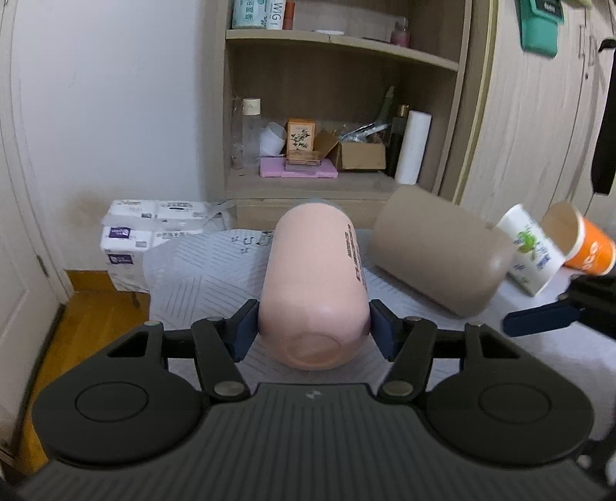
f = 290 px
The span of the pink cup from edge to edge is 2.1 inches.
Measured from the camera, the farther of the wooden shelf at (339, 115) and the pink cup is the wooden shelf.
